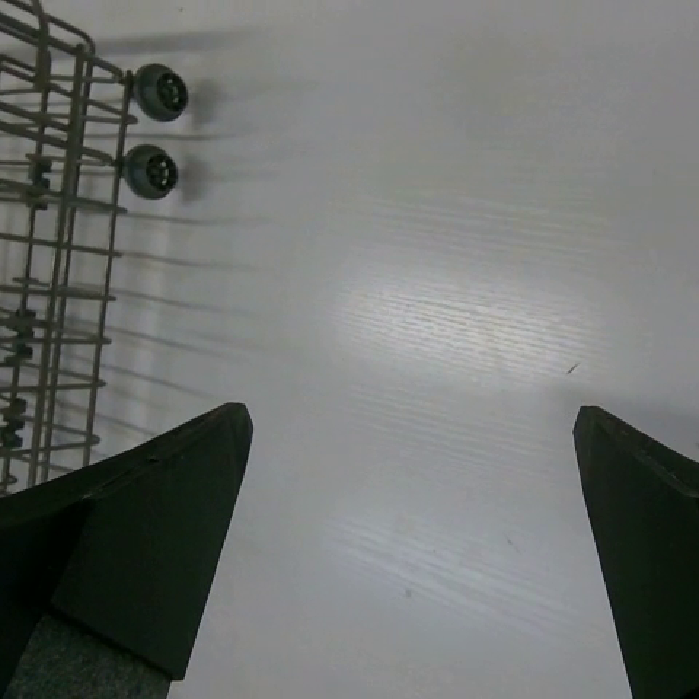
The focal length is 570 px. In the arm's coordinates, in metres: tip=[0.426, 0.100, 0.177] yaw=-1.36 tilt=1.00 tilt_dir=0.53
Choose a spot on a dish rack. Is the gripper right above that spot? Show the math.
Dish rack: pixel (9, 350)
Going straight down, the gripper lands at: (558, 397)
Gap right in the picture ~ -0.419 m
Gap up in the picture ~ 0.030 m
Picture right, in the arm's axes = (cos(yaw), sin(yaw)) = (cos(-1.36), sin(-1.36)) = (0.209, -0.978)
Picture up, in the arm's axes = (-sin(yaw), cos(yaw)) = (0.978, 0.209)
Move = gap right * picture right + gap up * picture up = -0.419 * (0.209, -0.978) + 0.030 * (0.978, 0.209) = (-0.058, 0.416) m
Target = tip + move = (0.426, 0.100) + (-0.058, 0.416) = (0.368, 0.516) m
Distance to move = sqrt((-0.058)**2 + 0.416**2) = 0.420 m
Lined up (within 0.02 m)? 0.420 >= 0.02, so no
